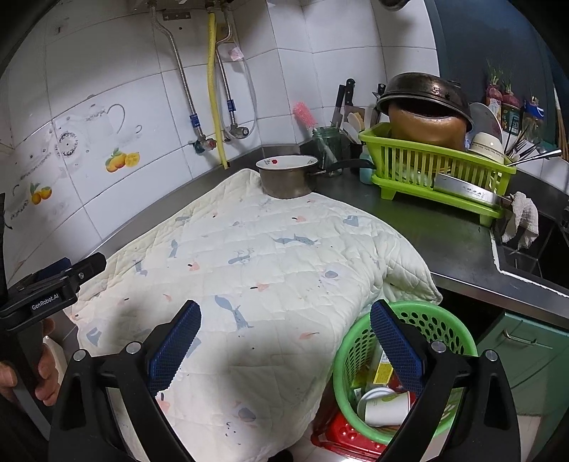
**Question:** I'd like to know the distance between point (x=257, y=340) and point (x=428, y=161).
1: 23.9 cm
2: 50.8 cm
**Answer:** 2

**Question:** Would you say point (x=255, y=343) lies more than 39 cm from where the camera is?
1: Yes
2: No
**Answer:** 2

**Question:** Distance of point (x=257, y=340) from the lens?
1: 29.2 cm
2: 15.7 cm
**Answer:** 1

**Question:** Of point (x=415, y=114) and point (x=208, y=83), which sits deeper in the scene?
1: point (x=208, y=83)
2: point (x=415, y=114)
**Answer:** 1

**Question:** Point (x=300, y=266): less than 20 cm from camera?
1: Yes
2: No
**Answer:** 2

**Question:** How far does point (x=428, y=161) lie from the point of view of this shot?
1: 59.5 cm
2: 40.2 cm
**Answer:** 2

